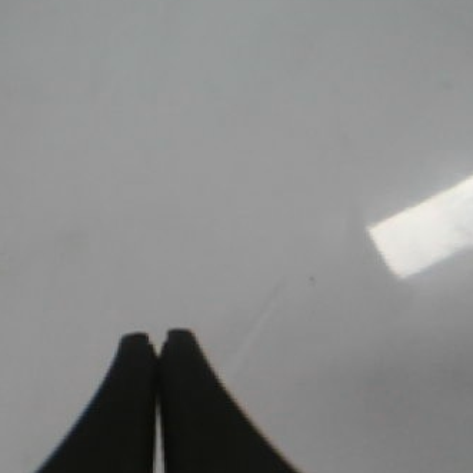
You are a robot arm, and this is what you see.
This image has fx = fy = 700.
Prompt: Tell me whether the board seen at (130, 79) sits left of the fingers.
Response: Yes

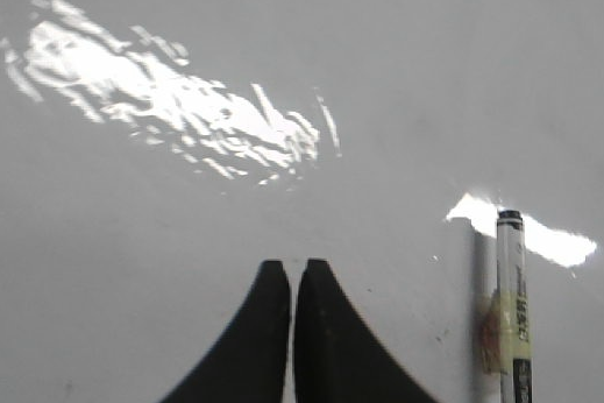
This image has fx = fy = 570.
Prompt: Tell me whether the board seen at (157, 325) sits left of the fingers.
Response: Yes

